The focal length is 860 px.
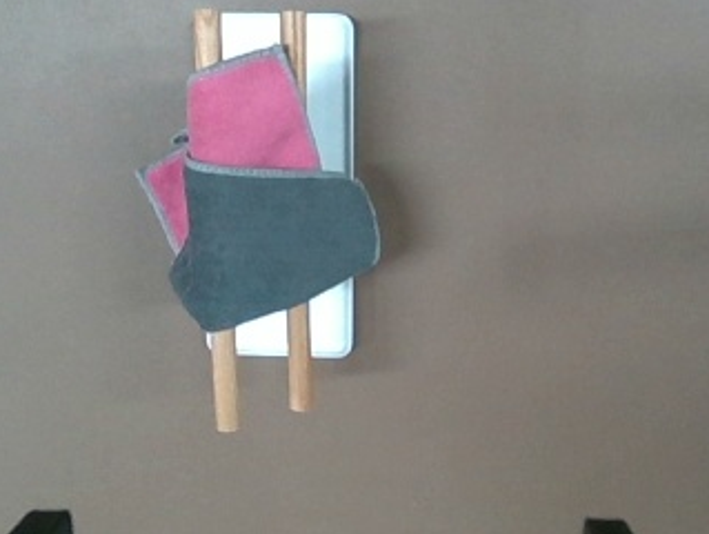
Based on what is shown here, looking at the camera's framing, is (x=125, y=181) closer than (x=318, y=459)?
Yes

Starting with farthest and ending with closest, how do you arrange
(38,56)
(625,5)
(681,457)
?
(681,457) > (38,56) > (625,5)

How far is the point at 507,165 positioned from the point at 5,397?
410 millimetres

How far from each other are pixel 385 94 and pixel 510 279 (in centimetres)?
15.6

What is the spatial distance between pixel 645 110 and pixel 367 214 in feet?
0.688

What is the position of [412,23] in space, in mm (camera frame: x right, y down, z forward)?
(39, -162, 567)

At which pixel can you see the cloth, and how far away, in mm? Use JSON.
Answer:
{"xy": [256, 208], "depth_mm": 479}

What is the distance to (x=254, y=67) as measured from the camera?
46.3 cm

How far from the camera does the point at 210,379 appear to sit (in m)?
0.644

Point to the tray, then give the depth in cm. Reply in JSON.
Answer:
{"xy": [330, 67], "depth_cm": 57.4}

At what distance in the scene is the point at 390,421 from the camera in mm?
643

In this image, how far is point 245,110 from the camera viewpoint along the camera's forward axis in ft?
1.534

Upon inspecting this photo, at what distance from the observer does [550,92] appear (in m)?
0.573

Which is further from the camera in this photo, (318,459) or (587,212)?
(318,459)

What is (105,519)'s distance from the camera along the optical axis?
680 mm

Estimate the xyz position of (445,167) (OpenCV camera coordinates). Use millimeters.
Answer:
(63, -68, 591)

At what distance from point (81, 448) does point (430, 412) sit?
26.7 cm

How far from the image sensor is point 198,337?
63.6 cm

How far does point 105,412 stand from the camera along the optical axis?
2.154 feet
